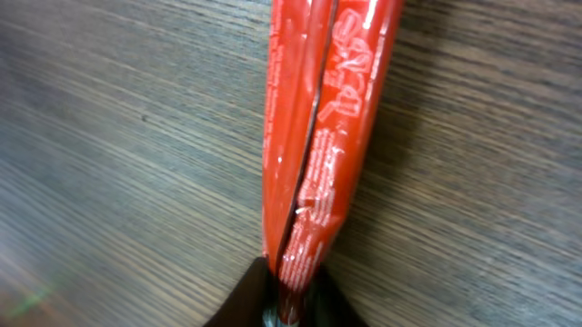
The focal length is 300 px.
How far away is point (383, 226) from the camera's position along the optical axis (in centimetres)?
8.4

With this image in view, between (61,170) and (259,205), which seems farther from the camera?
(61,170)

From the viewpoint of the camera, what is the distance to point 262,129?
0.088 meters

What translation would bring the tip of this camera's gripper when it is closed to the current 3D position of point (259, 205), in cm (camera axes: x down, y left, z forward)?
(-2.0, 0.9, 0.4)

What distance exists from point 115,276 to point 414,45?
0.174 meters

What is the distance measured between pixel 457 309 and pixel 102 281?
17.3 cm

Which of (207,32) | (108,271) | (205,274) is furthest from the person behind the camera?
(108,271)

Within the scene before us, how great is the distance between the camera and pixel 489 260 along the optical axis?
0.076 metres

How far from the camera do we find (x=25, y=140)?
0.142 meters

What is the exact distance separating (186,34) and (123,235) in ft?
0.332

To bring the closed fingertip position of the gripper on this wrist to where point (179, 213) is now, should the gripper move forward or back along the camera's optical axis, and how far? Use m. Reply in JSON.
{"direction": "forward", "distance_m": 0.022}

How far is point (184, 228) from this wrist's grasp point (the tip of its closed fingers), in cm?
4.9

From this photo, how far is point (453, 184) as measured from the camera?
0.073 m

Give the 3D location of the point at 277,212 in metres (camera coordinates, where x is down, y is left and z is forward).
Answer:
(0.013, 0.003, 0.078)

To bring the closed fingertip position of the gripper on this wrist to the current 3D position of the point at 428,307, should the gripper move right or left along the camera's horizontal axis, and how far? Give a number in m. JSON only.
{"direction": "right", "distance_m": 0.042}

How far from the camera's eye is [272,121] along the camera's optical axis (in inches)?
2.91

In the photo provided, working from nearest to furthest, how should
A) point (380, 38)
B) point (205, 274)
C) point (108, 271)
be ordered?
point (380, 38) < point (205, 274) < point (108, 271)

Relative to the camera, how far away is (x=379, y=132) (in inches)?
2.96

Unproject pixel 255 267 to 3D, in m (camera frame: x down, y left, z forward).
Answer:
(0.029, 0.009, 0.082)

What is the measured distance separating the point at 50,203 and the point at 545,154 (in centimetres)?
20.4

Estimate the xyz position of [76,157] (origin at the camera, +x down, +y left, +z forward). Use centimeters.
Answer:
(-0.2, 9.4, 13.1)

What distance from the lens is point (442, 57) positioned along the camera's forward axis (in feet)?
0.210

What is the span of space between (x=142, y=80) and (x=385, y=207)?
8.8 cm

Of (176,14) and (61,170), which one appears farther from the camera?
(61,170)

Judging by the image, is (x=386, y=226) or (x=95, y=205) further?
(x=95, y=205)

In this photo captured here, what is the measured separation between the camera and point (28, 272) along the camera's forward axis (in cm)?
20.1

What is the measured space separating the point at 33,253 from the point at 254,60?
0.206m
